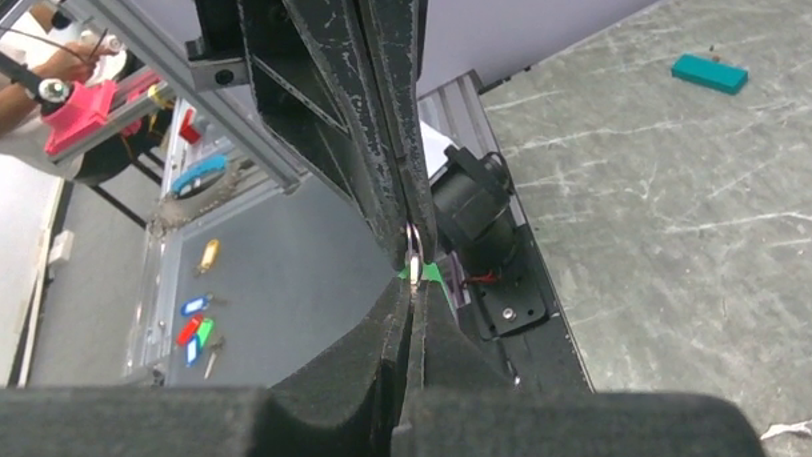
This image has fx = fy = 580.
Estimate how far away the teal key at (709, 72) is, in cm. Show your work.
Real size: about 8.1 cm
Edges: (673, 62), (746, 84)
Apparent size = sqrt((746 - 673)^2 + (84 - 62)^2) = 76 px
Distance from the camera = focal length * real size / apparent size = 580 * 8.1 / 76 = 61.8 cm
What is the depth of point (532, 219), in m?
0.629
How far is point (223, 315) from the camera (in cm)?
76.1
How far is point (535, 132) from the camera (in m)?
0.697
